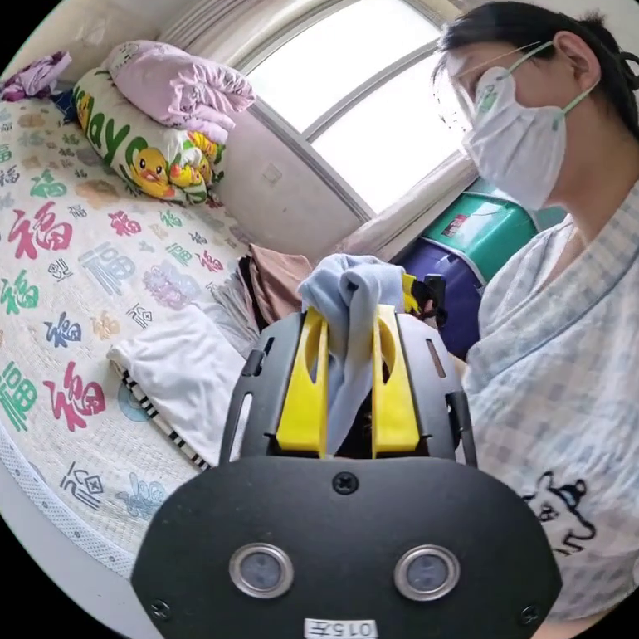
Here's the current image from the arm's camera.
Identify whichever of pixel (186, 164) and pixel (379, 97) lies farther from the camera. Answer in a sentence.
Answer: Pixel (379, 97) is the farther one.
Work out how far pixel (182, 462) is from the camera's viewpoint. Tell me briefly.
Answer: Approximately 397 mm.
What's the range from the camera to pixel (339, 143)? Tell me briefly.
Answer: Maybe 1282 mm.
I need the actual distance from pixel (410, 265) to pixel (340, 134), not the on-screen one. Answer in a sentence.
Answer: I'd say 1030 mm.
